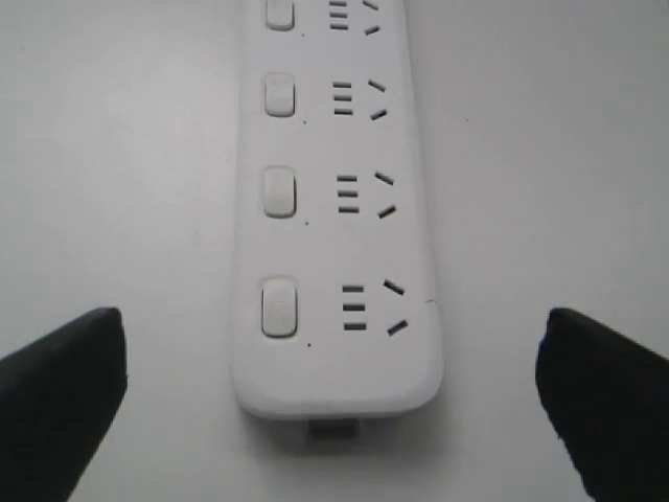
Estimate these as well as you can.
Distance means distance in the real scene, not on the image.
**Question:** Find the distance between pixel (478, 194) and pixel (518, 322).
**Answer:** ~5.7 cm

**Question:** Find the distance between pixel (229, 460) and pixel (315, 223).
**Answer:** ~8.5 cm

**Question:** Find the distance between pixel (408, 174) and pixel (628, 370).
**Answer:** ~11.4 cm

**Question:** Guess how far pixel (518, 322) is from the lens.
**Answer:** ~20.4 cm

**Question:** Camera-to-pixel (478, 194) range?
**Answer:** ~22.4 cm

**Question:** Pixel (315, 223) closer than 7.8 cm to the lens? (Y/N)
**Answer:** N

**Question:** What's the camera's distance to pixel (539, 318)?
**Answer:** ~20.6 cm

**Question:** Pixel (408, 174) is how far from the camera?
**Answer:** ~19.3 cm

